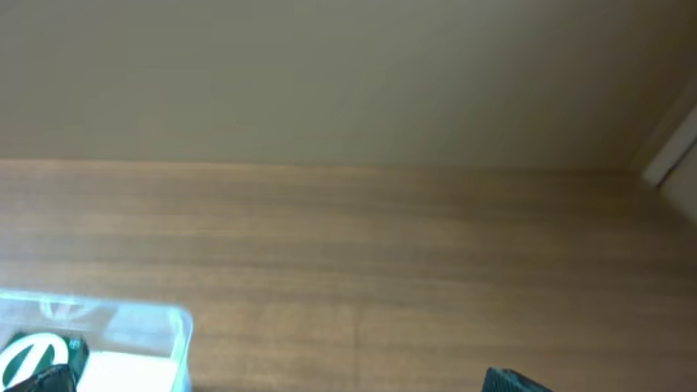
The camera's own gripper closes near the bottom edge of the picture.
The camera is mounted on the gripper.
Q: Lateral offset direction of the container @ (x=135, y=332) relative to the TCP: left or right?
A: I'm going with left.
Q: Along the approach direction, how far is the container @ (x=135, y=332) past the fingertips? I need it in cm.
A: Approx. 20.3 cm.
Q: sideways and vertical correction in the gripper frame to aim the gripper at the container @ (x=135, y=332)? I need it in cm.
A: It's 12.6 cm left and 14.5 cm down.
